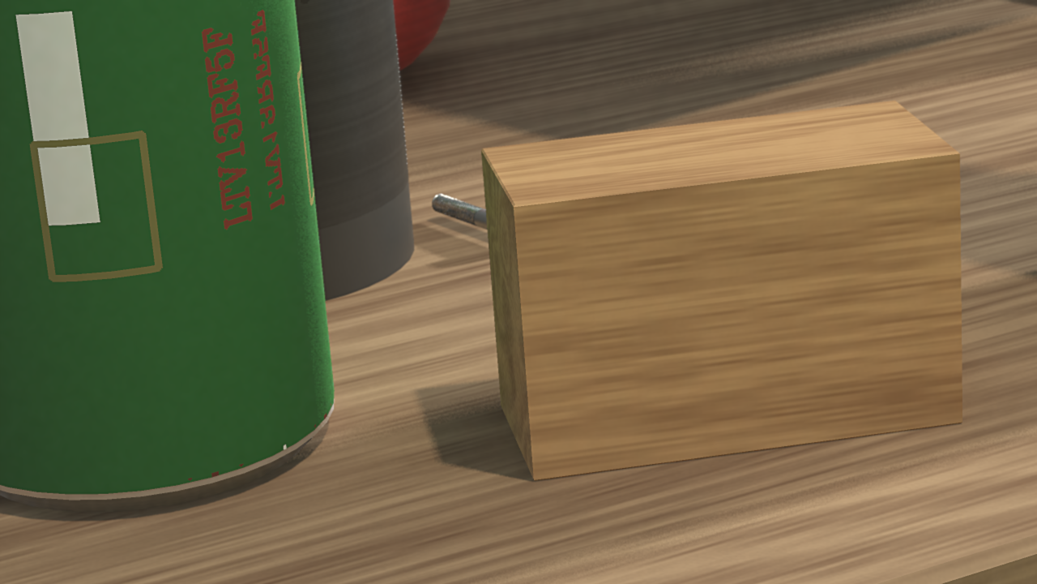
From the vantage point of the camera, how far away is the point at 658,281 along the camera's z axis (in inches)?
15.44

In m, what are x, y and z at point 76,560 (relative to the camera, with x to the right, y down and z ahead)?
(-0.068, 0.041, 0.385)

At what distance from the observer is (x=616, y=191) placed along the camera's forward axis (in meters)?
0.39

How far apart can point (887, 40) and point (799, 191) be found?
0.862 ft

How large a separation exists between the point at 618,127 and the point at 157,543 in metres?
0.23

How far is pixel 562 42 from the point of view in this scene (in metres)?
0.67

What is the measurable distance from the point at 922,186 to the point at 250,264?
0.11 meters

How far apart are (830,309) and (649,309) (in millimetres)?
30

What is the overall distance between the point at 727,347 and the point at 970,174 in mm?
154

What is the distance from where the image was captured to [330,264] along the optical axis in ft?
1.59

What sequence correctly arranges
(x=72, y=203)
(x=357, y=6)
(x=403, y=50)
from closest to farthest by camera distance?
1. (x=72, y=203)
2. (x=357, y=6)
3. (x=403, y=50)

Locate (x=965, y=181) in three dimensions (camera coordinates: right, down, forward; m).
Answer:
(0.095, -0.024, 0.530)

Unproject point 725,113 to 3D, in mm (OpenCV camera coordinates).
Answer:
(49, -42, 591)

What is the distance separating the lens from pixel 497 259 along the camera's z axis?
411 mm

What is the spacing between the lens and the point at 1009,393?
0.42 metres

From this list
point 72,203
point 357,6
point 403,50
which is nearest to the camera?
point 72,203

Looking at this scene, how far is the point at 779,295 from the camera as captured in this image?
0.40 m

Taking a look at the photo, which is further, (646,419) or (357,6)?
(357,6)

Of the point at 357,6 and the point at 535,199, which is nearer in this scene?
the point at 535,199

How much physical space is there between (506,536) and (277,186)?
6.7 centimetres

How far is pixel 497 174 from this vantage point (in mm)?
400

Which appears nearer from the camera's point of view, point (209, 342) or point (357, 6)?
point (209, 342)

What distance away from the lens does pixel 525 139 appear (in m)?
0.58
